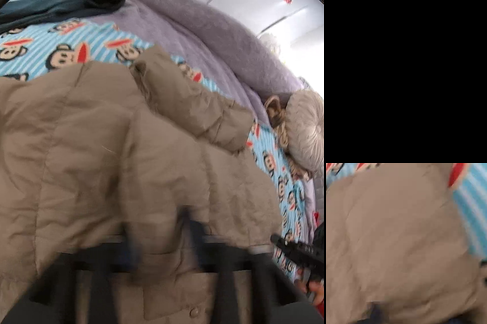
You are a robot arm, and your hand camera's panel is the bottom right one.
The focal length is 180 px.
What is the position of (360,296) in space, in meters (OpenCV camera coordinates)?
(-0.038, 0.043, 0.138)

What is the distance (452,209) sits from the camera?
5.06 inches

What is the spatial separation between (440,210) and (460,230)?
2.2 cm

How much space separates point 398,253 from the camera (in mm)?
124

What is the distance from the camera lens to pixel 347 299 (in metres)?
0.143

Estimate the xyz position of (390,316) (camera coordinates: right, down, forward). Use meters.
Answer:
(-0.012, 0.052, 0.119)

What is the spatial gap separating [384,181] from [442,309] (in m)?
0.126

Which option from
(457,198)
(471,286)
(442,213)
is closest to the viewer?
(471,286)

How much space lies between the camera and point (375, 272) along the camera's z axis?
0.422 feet

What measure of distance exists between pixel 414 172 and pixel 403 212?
0.045m

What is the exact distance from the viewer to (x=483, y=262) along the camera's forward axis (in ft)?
0.453

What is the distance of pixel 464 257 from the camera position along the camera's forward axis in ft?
0.361

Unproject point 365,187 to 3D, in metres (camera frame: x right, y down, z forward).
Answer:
(-0.043, -0.058, 0.172)

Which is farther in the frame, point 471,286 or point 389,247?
point 389,247

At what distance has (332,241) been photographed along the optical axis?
0.556 feet

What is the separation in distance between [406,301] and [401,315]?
0.013 metres

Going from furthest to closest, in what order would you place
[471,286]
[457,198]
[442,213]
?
[457,198] → [442,213] → [471,286]

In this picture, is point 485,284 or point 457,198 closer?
point 485,284

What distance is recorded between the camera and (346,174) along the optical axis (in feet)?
0.905

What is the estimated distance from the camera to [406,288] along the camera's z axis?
114mm

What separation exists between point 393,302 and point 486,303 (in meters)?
0.074
